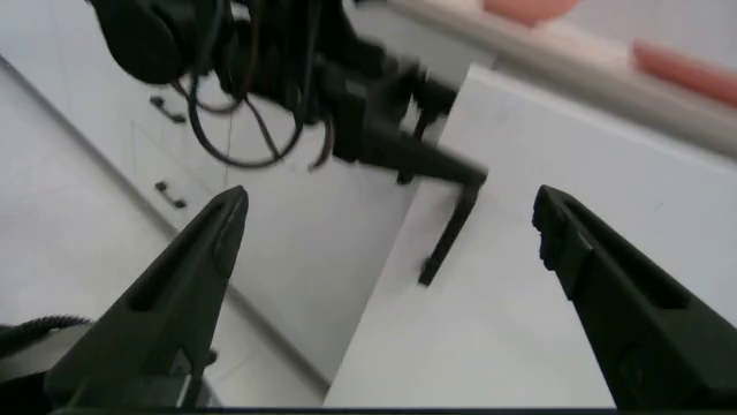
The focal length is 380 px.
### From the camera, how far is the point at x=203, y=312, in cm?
Roughly 9.2 cm.

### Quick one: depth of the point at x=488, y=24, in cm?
33.6 cm, roughly.

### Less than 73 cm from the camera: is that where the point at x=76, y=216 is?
No.

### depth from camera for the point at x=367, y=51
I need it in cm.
25.1 cm from the camera.

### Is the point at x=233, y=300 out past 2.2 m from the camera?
No.

